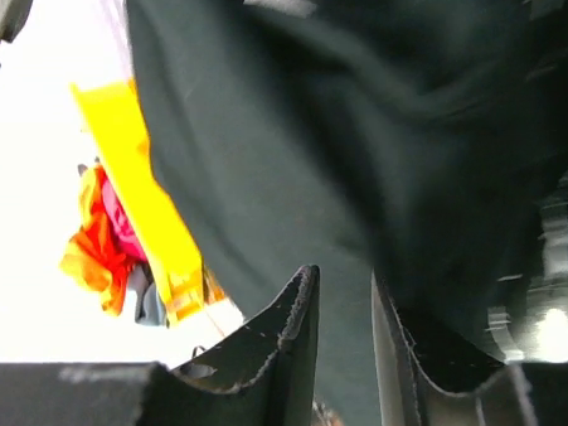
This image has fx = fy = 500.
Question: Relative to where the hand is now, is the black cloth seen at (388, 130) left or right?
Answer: Right

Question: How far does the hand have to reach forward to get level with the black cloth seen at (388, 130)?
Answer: 0.012 m

